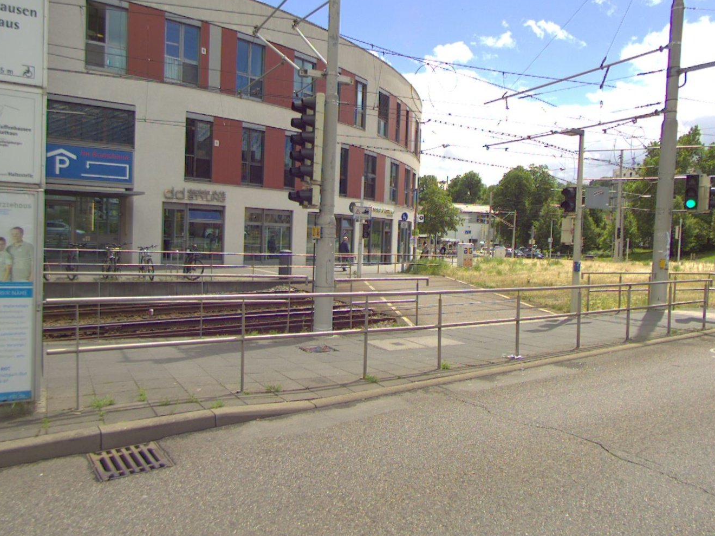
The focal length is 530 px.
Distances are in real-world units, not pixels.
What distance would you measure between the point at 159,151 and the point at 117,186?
2937 mm

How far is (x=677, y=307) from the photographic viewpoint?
13.3 m

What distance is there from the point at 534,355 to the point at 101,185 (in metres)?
18.1

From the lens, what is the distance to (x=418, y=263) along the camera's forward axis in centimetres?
2594

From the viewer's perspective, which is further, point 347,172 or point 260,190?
point 347,172

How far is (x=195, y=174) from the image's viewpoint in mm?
23746

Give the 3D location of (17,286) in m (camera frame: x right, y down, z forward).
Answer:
(-2.73, 0.14, 4.13)

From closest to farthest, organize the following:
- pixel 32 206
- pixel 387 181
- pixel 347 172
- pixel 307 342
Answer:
pixel 32 206, pixel 307 342, pixel 347 172, pixel 387 181

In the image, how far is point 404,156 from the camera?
38.9 metres

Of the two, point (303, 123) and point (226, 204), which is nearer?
point (303, 123)

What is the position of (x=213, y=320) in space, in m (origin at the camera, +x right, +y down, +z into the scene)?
(-3.16, 1.10, 11.45)

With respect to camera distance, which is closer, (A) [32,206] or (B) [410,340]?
(A) [32,206]

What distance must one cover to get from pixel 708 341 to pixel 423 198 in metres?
50.8

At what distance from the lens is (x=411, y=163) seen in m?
41.3

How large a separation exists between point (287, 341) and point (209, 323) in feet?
9.42

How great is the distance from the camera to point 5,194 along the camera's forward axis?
4027mm

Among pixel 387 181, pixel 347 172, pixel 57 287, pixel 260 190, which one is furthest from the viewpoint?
pixel 387 181

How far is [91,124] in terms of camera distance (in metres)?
21.0

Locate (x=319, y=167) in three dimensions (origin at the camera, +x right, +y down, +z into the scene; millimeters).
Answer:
(-652, -1633, 8914)

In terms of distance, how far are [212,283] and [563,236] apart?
421 inches

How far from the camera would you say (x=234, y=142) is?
2470cm

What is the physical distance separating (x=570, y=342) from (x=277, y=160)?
20566mm

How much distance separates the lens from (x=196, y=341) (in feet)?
25.7
